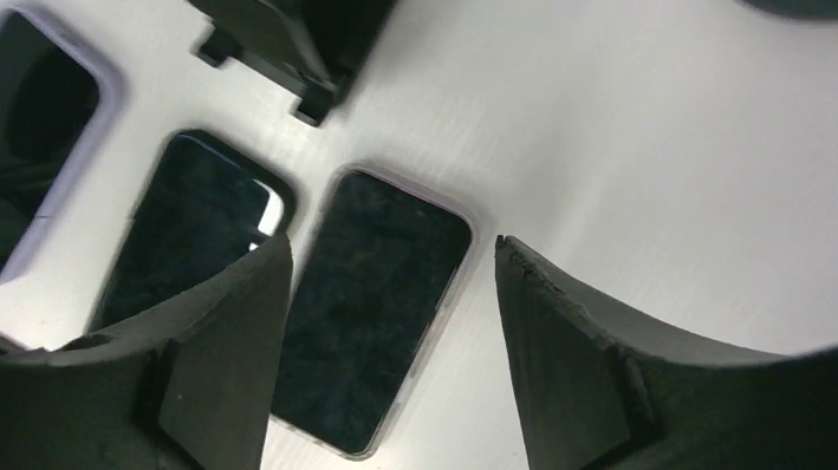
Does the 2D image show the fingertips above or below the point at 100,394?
above

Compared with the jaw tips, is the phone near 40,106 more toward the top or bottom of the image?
top

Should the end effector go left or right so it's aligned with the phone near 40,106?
left

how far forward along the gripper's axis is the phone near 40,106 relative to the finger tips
around 116 millimetres

